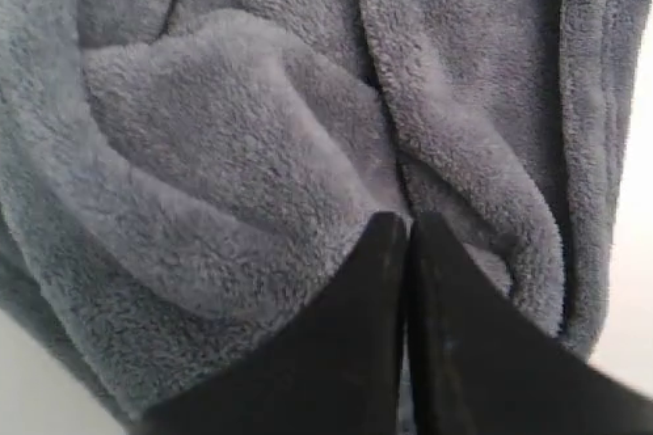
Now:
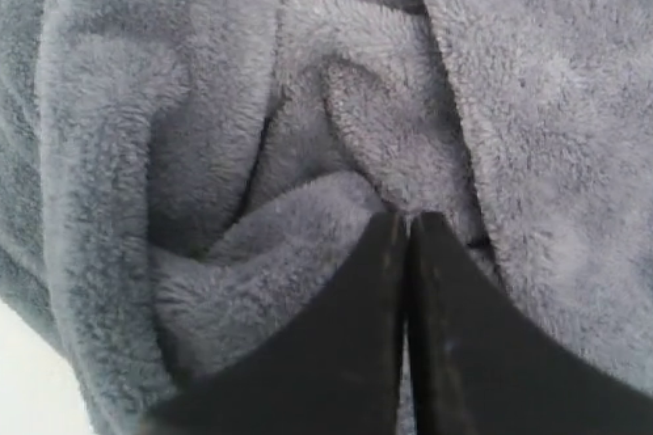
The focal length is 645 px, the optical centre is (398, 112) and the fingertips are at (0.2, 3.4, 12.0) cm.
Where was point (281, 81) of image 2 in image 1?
out of view
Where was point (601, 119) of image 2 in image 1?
out of view
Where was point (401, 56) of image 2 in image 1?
out of view
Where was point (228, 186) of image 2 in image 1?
[145, 20]
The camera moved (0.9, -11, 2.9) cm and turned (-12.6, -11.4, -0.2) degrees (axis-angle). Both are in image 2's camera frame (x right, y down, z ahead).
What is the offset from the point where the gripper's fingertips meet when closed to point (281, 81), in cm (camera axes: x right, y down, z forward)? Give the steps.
Same point in image 1: out of view, so can't triangulate
Estimated depth ≈ 22.1 cm
Right of the camera = (x - centre x) * depth / focal length = (281 - 398) * 22.1 / 645 = -4.0 cm
Down from the camera = (y - centre y) * depth / focal length = (81 - 112) * 22.1 / 645 = -1.1 cm
Offset = (right, down, depth) - fingertips = (-4.0, -1.1, 22.1) - (0.2, 3.4, 12.0) = (-4.2, -4.5, 10.1) cm
Would closing now pinch that exact spot? no
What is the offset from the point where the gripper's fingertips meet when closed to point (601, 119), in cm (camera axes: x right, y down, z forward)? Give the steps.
Same point in image 1: out of view, so can't triangulate
Estimated depth ≈ 18.7 cm
Right of the camera = (x - centre x) * depth / focal length = (601 - 398) * 18.7 / 645 = 5.9 cm
Down from the camera = (y - centre y) * depth / focal length = (119 - 112) * 18.7 / 645 = 0.2 cm
Offset = (right, down, depth) - fingertips = (5.9, 0.2, 18.7) - (0.2, 3.4, 12.0) = (5.7, -3.2, 6.7) cm
Would closing now pinch that exact spot? no
